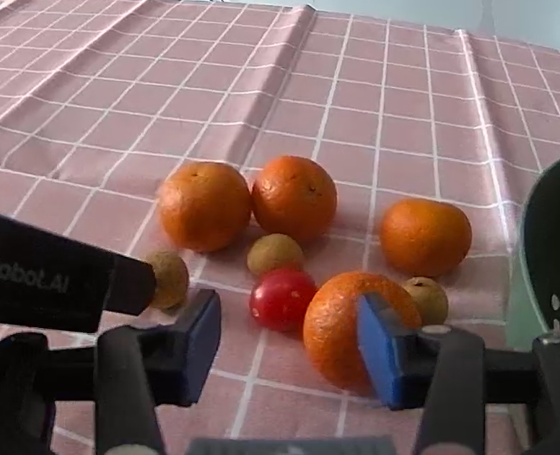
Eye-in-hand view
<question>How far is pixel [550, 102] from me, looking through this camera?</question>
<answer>about 41.1 cm</answer>
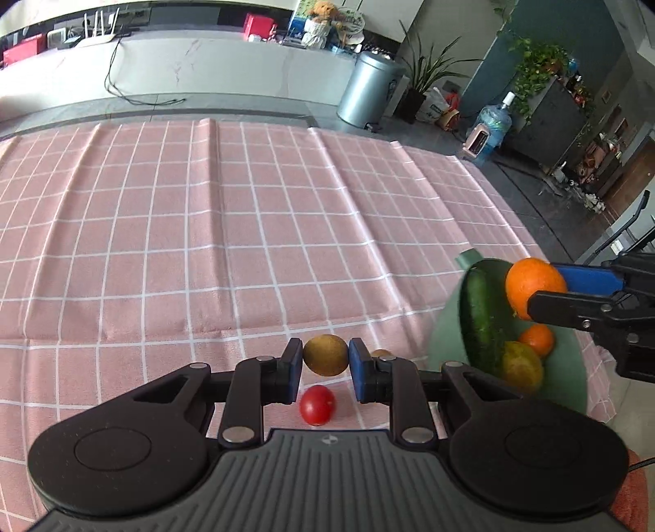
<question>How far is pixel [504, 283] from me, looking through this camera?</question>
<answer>about 28.6 cm</answer>
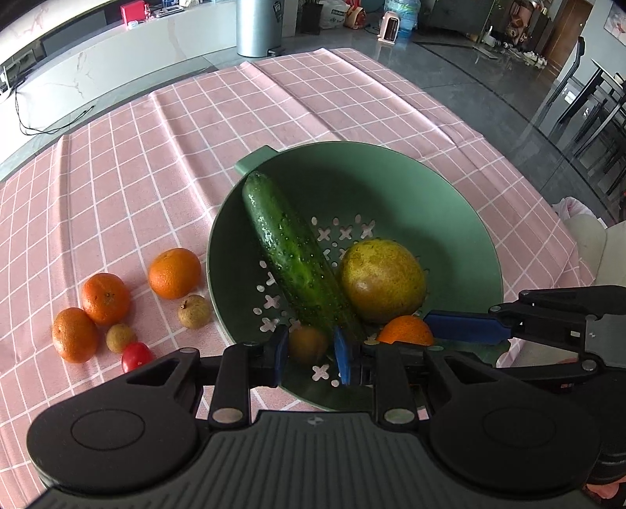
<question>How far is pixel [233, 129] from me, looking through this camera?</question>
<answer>about 32.8 cm</answer>
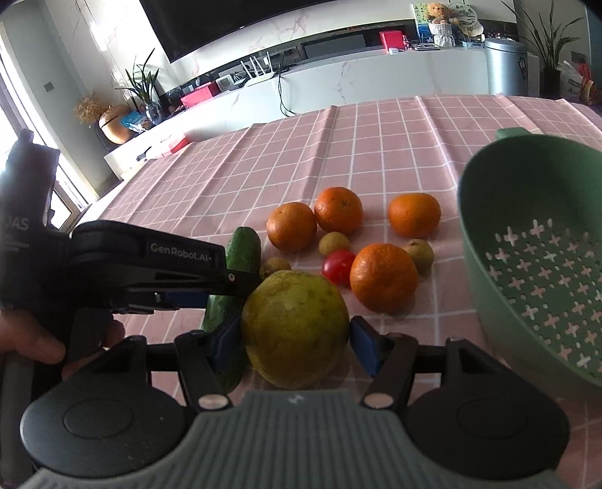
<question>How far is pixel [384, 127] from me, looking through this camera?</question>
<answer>about 37.7 cm</answer>
